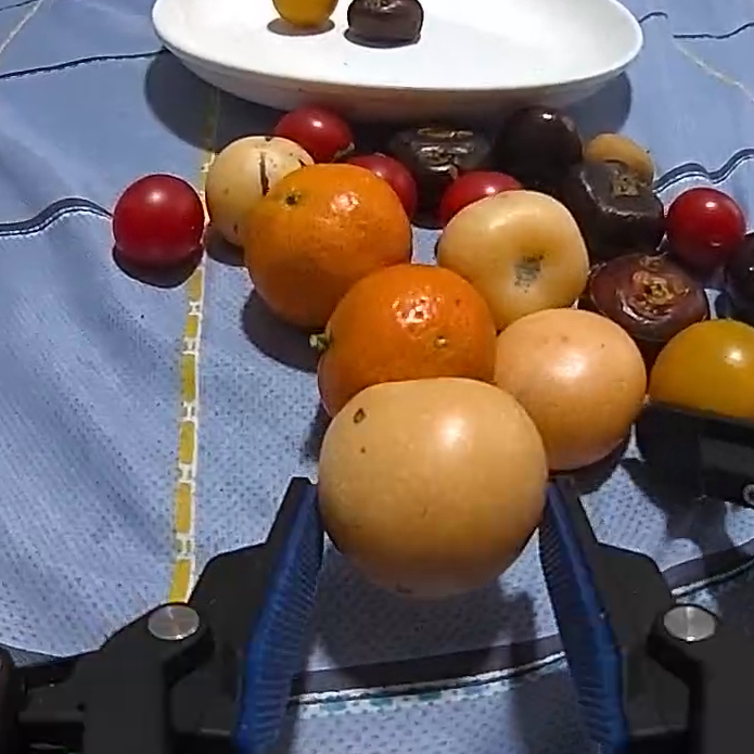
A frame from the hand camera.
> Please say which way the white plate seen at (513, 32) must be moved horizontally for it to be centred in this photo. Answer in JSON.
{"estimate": "left"}
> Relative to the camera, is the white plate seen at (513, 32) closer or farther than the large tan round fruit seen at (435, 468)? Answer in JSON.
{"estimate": "farther"}
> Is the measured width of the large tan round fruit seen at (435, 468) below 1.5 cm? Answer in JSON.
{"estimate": false}
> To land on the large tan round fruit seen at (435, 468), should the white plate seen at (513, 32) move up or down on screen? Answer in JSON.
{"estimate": "down"}
